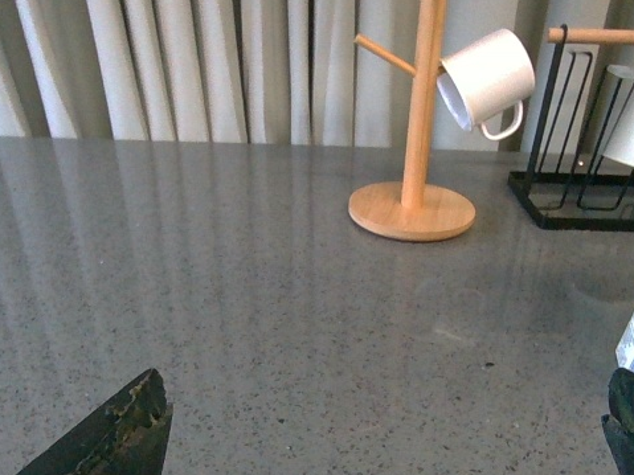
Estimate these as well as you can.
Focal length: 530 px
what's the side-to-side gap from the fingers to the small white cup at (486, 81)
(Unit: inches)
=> right 4.9
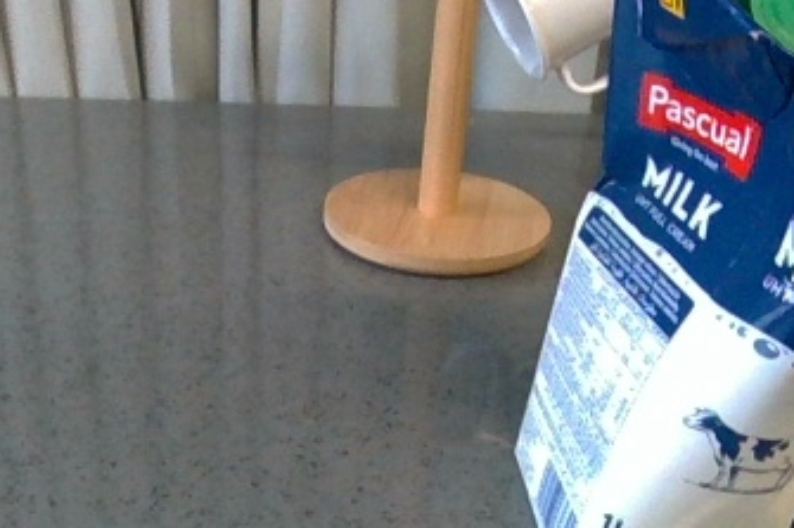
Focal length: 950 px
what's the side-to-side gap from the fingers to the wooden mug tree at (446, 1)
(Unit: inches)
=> right 2.7
